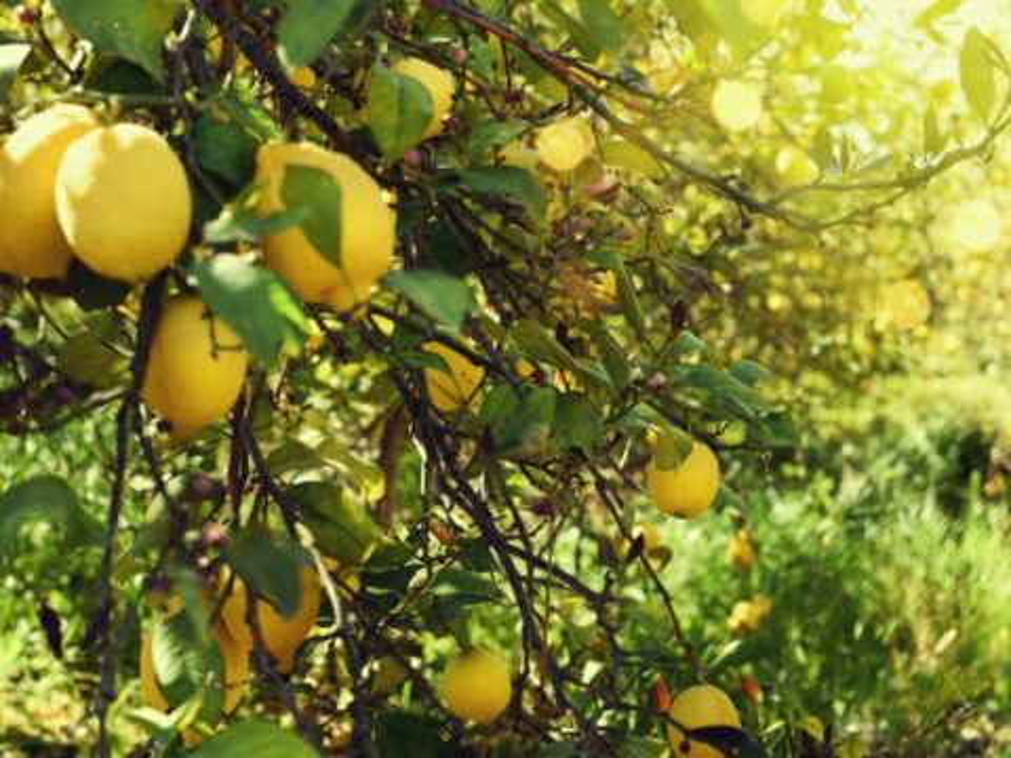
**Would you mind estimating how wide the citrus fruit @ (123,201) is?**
Roughly 6.3cm

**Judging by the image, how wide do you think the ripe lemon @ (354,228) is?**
Roughly 6.6cm

